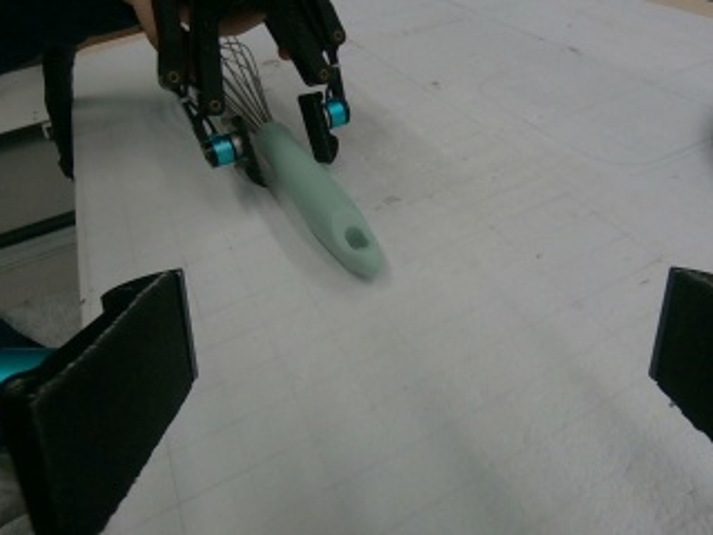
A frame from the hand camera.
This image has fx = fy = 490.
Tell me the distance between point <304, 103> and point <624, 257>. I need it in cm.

18.4

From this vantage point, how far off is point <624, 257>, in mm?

212

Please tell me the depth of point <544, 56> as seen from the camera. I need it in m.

0.372

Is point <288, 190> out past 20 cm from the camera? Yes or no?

yes

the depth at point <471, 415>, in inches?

6.6

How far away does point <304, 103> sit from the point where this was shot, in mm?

274

